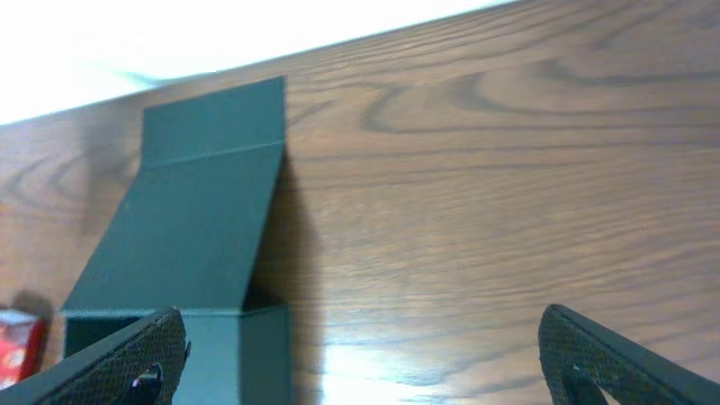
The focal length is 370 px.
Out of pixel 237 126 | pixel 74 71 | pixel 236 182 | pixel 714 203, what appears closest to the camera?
pixel 714 203

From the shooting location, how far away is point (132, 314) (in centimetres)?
31.8

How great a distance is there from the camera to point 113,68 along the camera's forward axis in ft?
1.478

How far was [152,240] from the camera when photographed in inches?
14.28

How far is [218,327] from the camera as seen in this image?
291 millimetres

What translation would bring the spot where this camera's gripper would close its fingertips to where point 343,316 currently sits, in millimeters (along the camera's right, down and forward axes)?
(-12, 74, 246)

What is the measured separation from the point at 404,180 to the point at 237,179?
0.171 meters

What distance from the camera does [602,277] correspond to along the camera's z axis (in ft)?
0.924

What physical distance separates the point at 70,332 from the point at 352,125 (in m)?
0.335

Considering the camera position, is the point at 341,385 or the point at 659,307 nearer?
the point at 659,307

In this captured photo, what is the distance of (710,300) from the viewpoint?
0.850 ft

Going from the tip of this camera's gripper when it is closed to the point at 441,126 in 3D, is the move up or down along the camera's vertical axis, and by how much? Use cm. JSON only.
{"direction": "up", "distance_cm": 10.4}

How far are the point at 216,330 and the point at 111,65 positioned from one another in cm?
36.4

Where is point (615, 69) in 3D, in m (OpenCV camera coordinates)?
(0.216, -0.109, 0.301)

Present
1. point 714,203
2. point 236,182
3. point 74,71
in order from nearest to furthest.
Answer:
point 714,203, point 236,182, point 74,71

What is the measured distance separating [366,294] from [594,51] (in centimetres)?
29.0

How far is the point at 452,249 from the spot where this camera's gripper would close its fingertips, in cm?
24.1

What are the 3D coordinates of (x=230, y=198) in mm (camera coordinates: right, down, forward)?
(-126, -2, 365)

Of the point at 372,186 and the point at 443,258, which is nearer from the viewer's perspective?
the point at 443,258

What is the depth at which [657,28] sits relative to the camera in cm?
29.6

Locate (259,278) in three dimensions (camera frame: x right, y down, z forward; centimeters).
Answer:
(-10.0, 8.0, 37.5)

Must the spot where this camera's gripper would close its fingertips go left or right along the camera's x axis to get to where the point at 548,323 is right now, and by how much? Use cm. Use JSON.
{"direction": "right", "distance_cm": 4.8}

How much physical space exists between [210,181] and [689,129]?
0.427 metres

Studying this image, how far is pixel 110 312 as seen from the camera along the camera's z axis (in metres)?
0.325

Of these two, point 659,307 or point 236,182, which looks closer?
point 659,307

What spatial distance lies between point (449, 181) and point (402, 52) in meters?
0.140

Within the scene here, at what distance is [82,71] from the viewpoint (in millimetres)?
458
